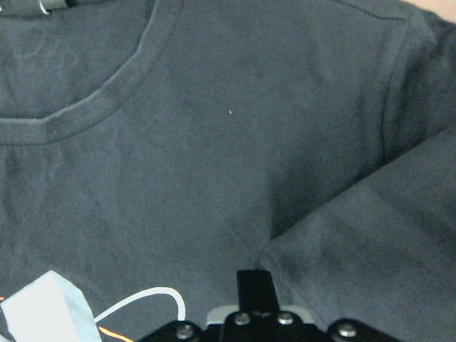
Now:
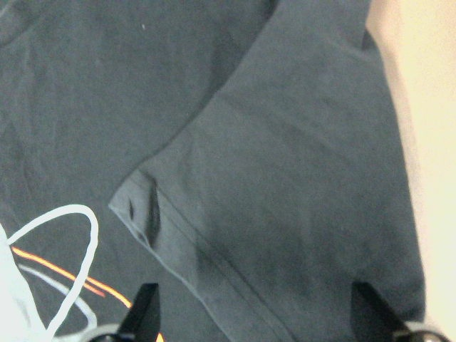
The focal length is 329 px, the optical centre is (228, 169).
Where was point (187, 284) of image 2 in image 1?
out of view
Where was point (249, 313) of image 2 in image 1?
out of view
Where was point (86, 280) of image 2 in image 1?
out of view
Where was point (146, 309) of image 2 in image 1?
on the gripper
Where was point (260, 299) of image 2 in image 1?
out of view
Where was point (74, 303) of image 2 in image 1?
out of view
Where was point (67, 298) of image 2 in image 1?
out of view
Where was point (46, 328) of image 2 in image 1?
out of view
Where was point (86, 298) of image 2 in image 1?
out of view
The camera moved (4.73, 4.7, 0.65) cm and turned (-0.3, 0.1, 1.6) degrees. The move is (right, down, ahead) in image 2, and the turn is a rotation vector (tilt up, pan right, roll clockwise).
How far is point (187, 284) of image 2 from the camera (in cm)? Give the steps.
Match in image 1: out of view, so can't triangulate
Estimated depth ~ 16.3 cm
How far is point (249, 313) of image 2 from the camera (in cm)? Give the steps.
Match in image 1: out of view, so can't triangulate
Estimated depth ~ 15.5 cm
